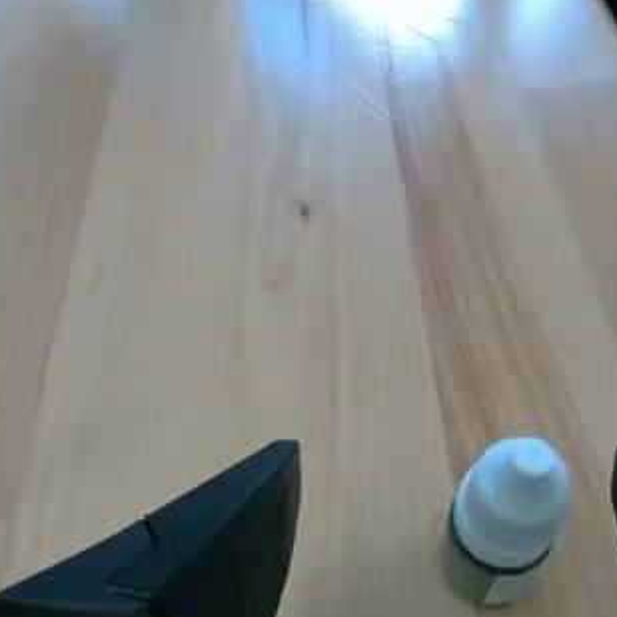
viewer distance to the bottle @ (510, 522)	9.7 cm
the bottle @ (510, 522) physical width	1.8 cm
